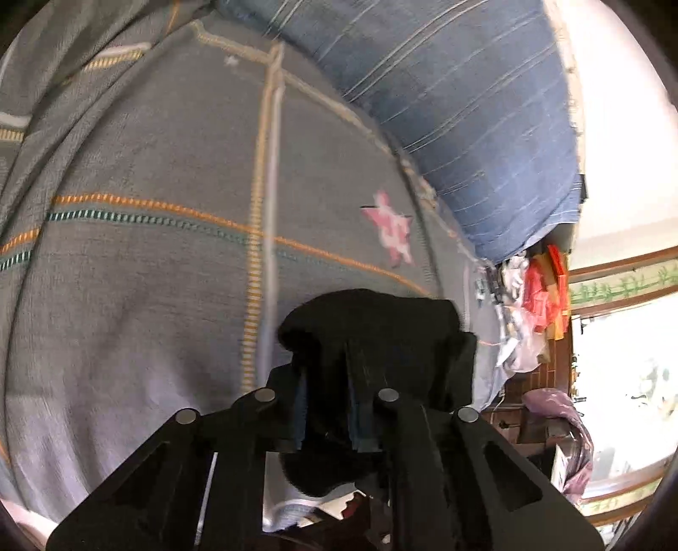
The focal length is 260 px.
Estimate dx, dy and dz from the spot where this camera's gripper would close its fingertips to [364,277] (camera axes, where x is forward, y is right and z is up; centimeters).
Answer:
(9.3, 3.1, 3.5)

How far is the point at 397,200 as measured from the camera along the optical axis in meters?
0.301

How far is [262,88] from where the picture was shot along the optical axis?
179 mm

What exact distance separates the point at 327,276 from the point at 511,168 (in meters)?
0.524

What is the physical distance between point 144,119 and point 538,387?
5.512 feet

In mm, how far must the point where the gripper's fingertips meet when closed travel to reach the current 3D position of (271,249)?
72

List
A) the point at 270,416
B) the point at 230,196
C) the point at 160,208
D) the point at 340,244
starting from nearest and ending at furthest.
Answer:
1. the point at 270,416
2. the point at 160,208
3. the point at 230,196
4. the point at 340,244

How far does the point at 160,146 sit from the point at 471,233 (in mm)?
716

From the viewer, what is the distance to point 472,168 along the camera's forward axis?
1.429 feet

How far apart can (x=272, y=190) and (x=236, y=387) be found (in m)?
0.128

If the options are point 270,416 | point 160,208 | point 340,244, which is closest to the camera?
point 270,416

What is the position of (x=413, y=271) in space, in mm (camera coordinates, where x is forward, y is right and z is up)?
(288, 97, 8)

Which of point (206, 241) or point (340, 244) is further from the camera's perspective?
point (340, 244)

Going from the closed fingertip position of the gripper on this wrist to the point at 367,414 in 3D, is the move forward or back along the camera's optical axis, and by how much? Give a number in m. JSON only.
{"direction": "back", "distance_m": 0.055}

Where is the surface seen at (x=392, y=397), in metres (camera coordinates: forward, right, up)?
(0.077, 0.021, -0.039)

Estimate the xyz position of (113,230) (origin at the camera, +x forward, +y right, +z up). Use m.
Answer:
(0.096, -0.107, 0.024)

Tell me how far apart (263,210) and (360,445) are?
0.145 metres

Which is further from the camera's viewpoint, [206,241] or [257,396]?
[206,241]

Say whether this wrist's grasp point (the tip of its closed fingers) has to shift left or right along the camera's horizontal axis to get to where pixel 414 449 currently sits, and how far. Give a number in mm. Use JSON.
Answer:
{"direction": "right", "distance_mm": 23}

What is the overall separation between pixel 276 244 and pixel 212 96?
0.124 metres

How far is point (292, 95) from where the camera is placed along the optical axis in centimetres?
20.6

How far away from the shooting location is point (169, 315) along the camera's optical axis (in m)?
0.112

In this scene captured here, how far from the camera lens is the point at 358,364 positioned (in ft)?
0.324

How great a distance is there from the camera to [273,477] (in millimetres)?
120

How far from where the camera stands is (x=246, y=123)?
6.45 inches

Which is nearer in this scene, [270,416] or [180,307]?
[270,416]

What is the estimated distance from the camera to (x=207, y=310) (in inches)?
5.03
